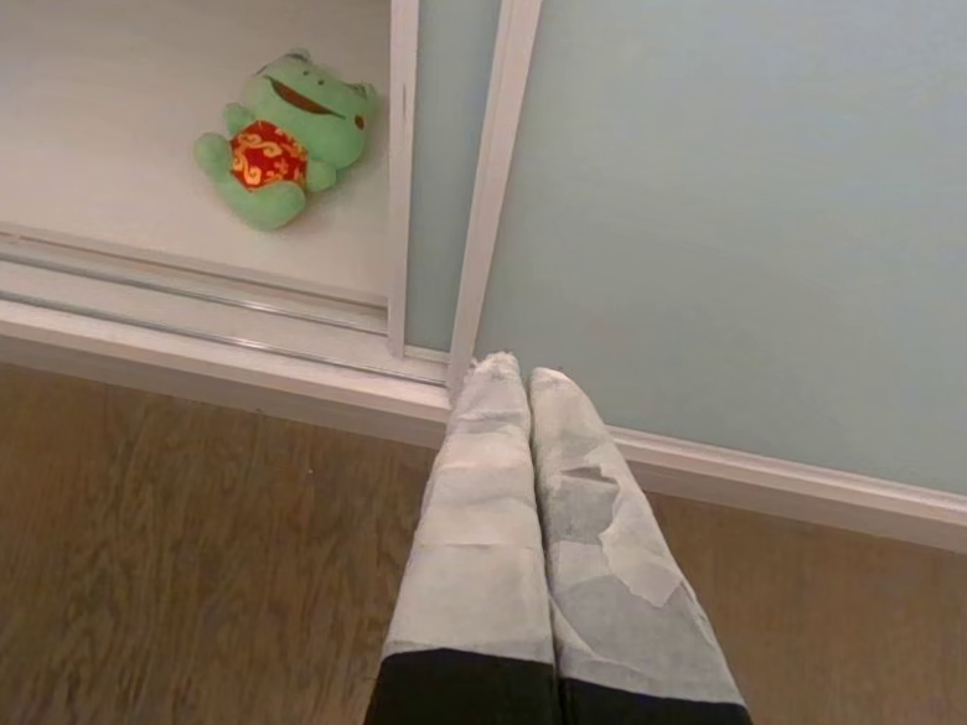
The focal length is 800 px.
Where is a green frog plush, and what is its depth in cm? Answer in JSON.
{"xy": [298, 125], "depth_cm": 74.7}
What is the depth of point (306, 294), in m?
0.766
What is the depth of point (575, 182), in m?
0.461
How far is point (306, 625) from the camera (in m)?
0.709
